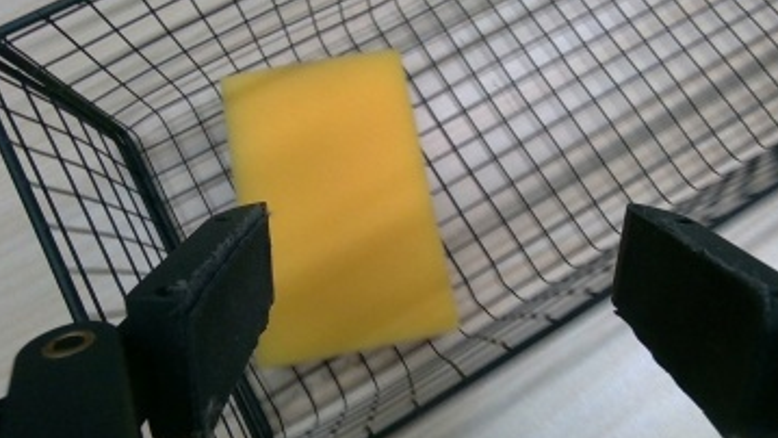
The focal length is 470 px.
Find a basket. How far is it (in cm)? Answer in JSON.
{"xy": [633, 70], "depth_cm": 21.6}
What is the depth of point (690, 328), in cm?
7.6
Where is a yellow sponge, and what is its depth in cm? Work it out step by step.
Position in the image: (321, 126)
Edges: (311, 64), (359, 351)
Size in pixels = √((359 − 311)² + (351 − 64)²) = 291 px
Real size ≈ 10.5 cm
Depth = focal length × real size / size in pixels = 470 × 10.5 / 291 = 17.0 cm
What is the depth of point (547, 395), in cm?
18.4
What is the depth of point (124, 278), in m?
0.193
